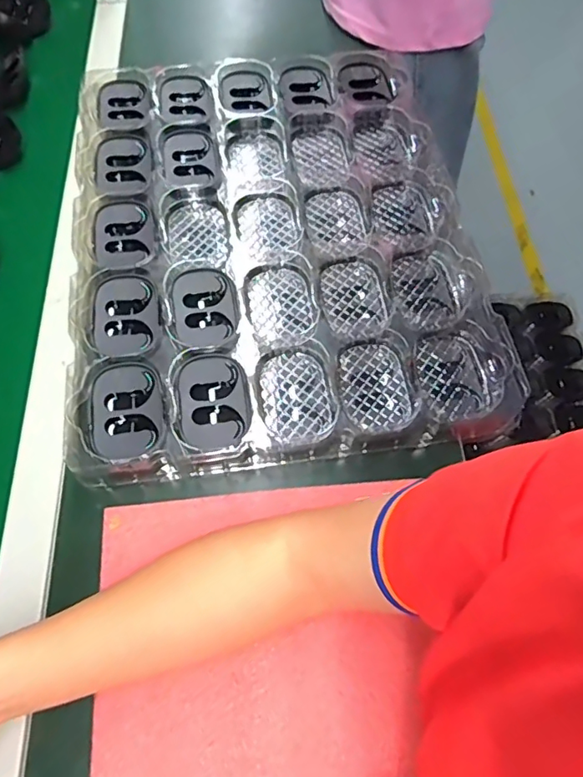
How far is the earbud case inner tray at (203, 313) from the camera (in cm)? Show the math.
Opposite edges: (203, 269), (203, 348)
True size ≈ 7.5 cm
Apparent size = 348 - 269 = 79 px
Focal length ≈ 530 px
Distance from the camera = focal length · true size / apparent size = 530 · 7.5 / 79 = 50.3 cm
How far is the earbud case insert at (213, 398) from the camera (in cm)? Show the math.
Opposite edges: (211, 355), (211, 452)
True size ≈ 8.5 cm
Apparent size = 452 - 355 = 97 px
Distance from the camera = focal length · true size / apparent size = 530 · 8.5 / 97 = 46.4 cm
